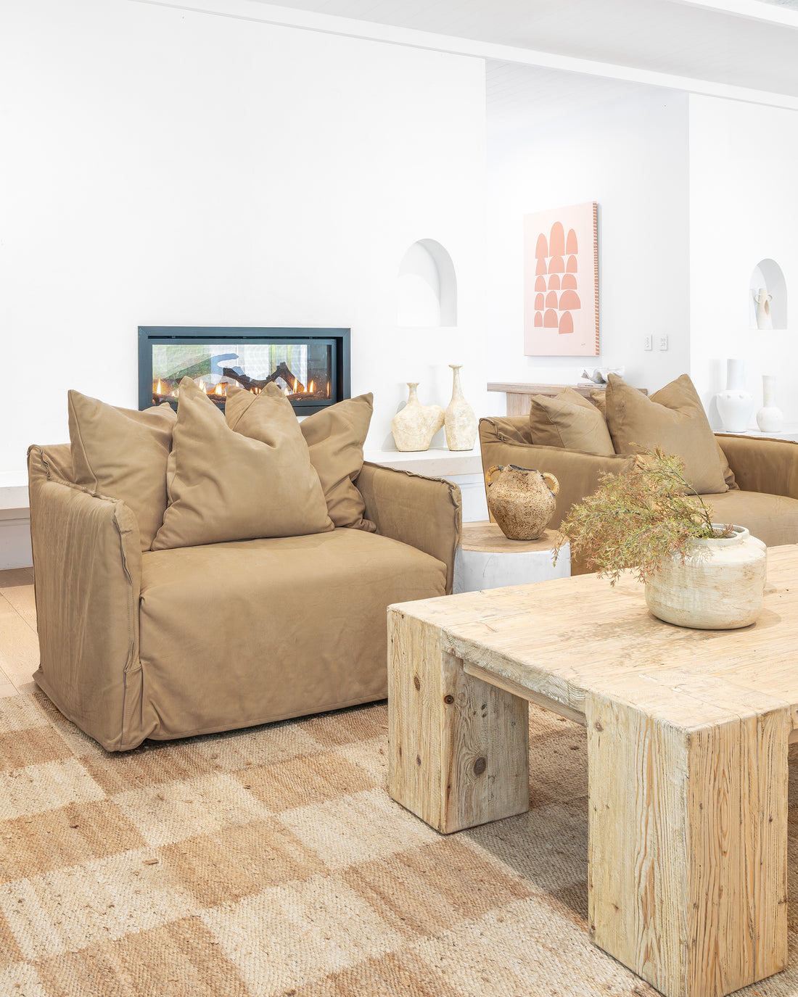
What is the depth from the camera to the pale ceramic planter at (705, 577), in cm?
184.0
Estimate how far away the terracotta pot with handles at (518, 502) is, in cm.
294.7
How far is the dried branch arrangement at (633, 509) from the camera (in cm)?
185.6
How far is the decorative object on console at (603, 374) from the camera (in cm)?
683.6
